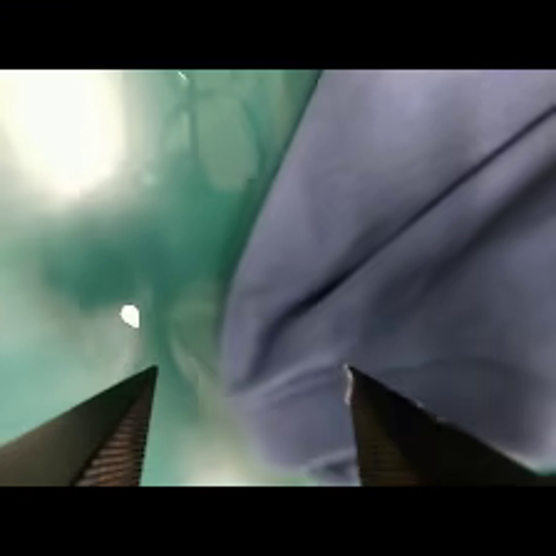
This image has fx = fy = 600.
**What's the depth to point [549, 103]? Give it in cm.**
17.1 centimeters

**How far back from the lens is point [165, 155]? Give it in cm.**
16.3 centimeters

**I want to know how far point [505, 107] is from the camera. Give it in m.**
0.170 meters

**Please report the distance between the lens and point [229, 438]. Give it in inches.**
7.9 inches

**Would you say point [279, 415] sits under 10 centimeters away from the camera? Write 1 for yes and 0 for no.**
0

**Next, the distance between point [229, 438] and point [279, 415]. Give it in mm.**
19 millimeters

